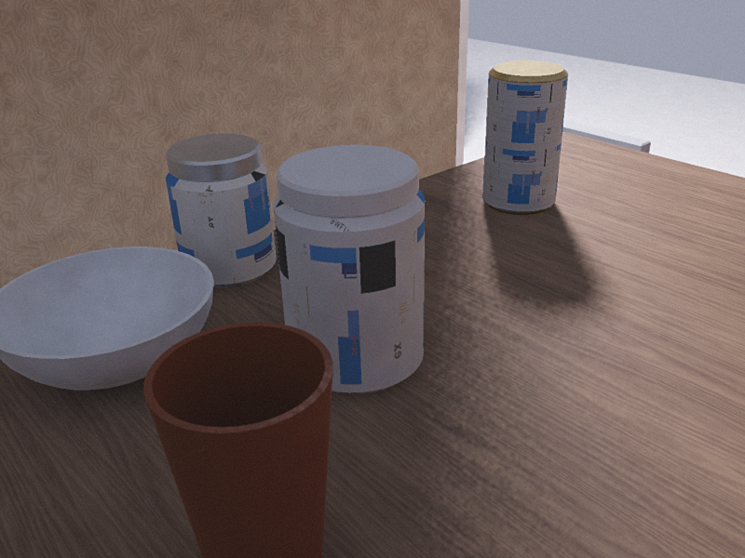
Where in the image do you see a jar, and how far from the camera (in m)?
[222,205], 0.505 m

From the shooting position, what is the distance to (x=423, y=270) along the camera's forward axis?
0.414 meters

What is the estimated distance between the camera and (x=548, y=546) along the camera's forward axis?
1.061 feet

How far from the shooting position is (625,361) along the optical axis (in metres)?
0.446

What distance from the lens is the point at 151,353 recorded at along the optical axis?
1.320 feet

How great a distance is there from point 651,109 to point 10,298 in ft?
13.538

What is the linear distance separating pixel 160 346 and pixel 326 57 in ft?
1.666

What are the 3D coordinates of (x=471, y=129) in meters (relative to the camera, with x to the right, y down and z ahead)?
(0.519, -0.783, 3.808)

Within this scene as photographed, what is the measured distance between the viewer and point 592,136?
2.043 meters

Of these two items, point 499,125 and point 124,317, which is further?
point 499,125

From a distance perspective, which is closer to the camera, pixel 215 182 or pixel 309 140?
pixel 215 182

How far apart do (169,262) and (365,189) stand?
192 mm

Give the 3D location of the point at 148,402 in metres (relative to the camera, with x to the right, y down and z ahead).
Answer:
(-0.079, 0.043, 0.255)

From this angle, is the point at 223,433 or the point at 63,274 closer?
the point at 223,433

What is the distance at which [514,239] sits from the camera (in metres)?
0.601

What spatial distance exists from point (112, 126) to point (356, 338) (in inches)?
16.23

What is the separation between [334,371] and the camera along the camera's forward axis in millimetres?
410

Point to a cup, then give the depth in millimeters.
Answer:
(250, 465), 250 millimeters

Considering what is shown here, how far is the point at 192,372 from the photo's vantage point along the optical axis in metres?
0.293
